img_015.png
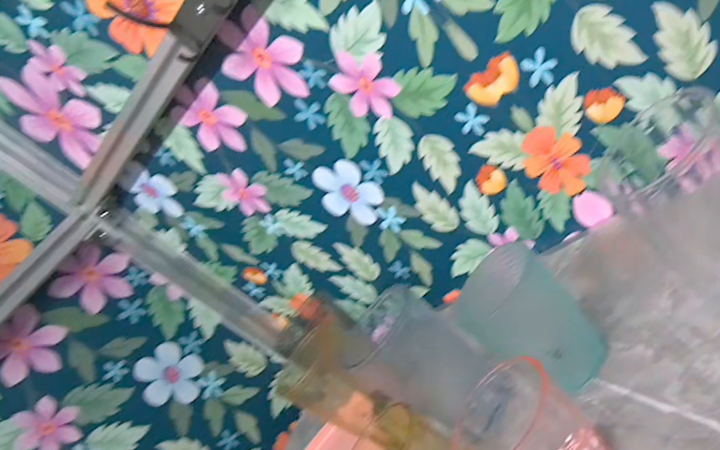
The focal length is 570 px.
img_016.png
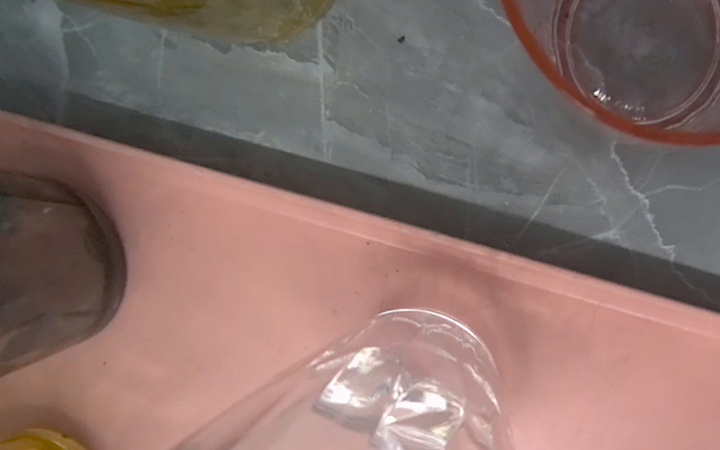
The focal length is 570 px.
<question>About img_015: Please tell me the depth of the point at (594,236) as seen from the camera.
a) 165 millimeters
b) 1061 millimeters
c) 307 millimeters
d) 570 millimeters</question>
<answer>d) 570 millimeters</answer>
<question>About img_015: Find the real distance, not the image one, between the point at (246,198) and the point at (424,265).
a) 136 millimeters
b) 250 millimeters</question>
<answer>b) 250 millimeters</answer>
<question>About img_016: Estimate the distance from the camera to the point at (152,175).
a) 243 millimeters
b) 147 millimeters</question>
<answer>a) 243 millimeters</answer>
